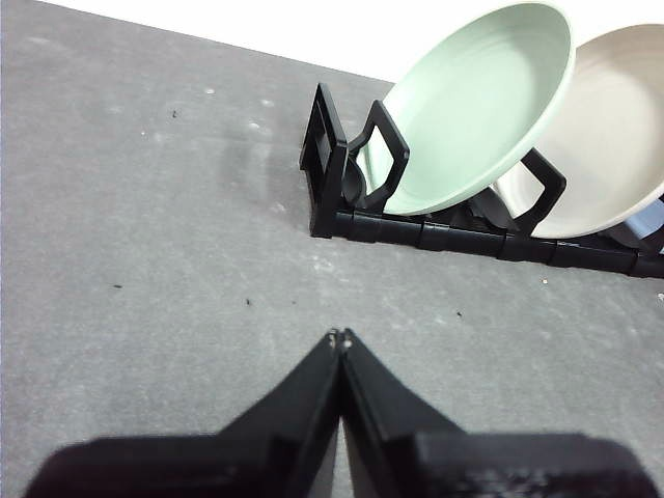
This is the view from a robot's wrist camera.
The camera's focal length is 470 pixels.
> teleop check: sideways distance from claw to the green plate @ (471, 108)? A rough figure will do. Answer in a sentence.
The lateral shift required before the jaws line up with the green plate @ (471, 108) is 11 cm right.
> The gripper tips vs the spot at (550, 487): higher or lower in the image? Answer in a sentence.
The gripper tips are higher in the image.
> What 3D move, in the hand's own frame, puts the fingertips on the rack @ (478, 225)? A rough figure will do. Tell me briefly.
It's 12 cm right, 5 cm down and 28 cm forward.
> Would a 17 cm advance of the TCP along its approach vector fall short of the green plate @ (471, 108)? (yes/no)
Yes
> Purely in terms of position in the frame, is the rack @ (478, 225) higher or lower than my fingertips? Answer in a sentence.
The rack @ (478, 225) is higher in the frame.
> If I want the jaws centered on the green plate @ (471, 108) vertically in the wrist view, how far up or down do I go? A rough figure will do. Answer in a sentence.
In the wrist camera image, the vertical offset of the green plate @ (471, 108) from the gripper's pointing line is 4 cm up.
